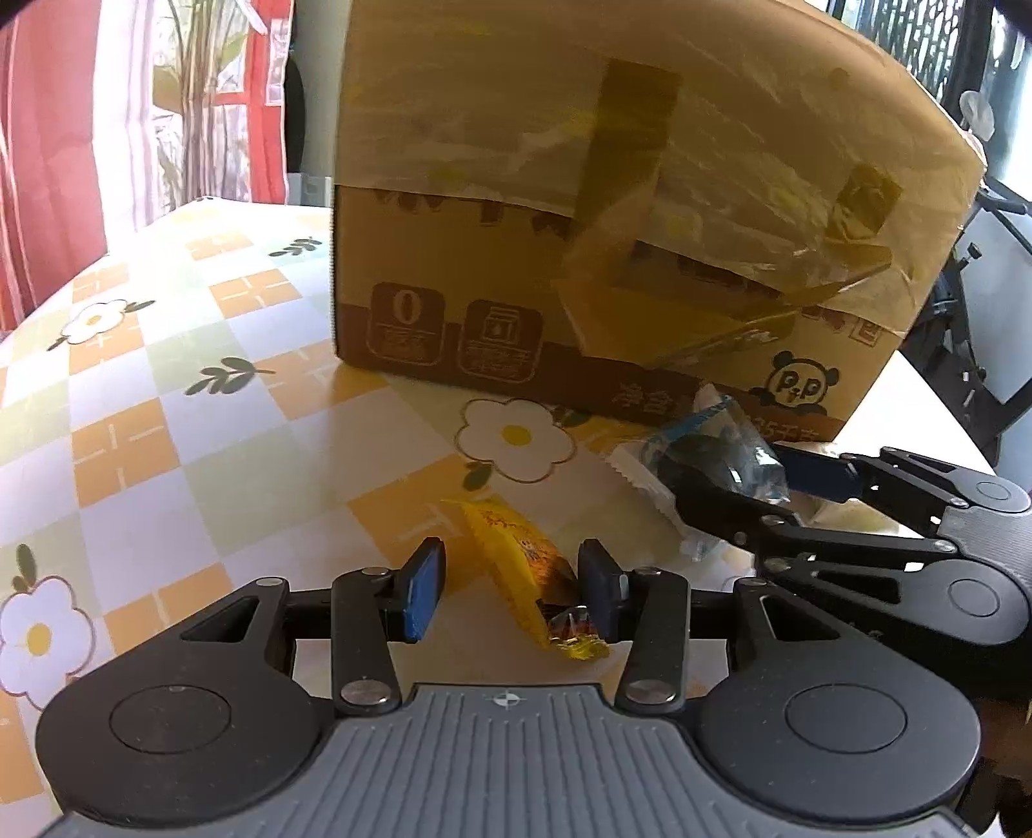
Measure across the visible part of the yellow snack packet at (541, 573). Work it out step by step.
True span ~ 2.2 cm
Edges: (502, 593), (566, 561)
Span in the image = sqrt((566 - 502)**2 + (593 - 561)**2) = 72 px
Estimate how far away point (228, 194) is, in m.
0.527
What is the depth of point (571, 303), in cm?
20.0
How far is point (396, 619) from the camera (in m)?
0.093
